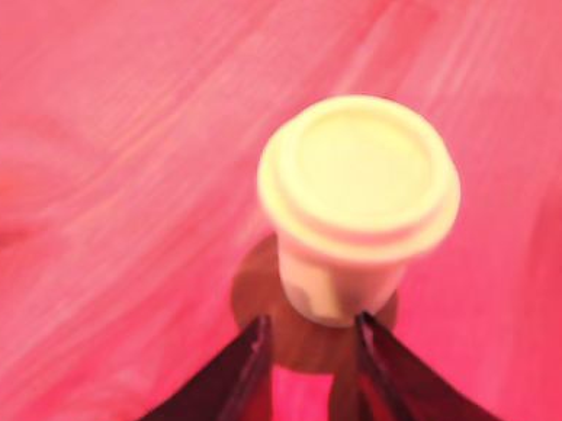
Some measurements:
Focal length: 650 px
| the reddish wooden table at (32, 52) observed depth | 18.3 cm |
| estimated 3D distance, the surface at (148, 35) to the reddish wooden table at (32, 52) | 3.2 cm |
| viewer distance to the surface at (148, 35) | 19.0 cm |
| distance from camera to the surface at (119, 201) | 15.4 cm |
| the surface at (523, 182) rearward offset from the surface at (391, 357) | 5.9 cm |
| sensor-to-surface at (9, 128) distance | 16.5 cm |
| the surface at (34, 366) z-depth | 12.9 cm |
